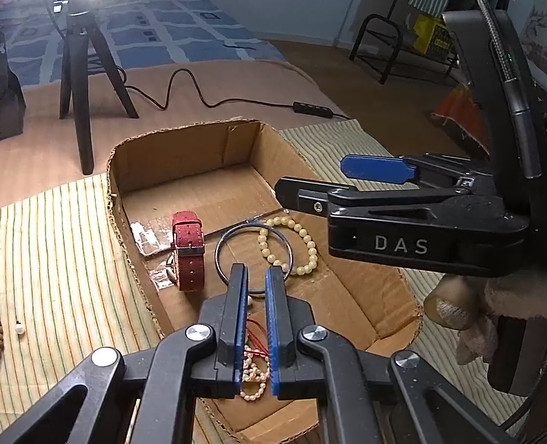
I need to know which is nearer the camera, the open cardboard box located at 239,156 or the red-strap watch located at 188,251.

the red-strap watch

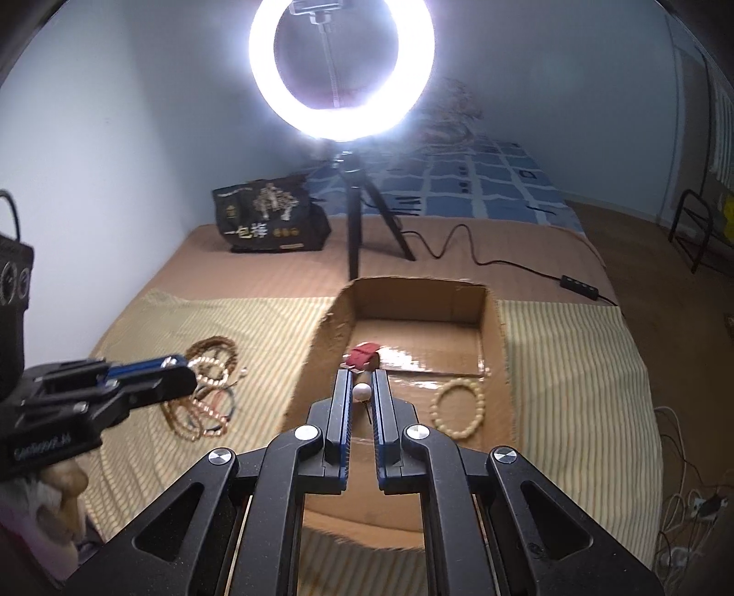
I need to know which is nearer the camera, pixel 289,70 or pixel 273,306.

pixel 289,70

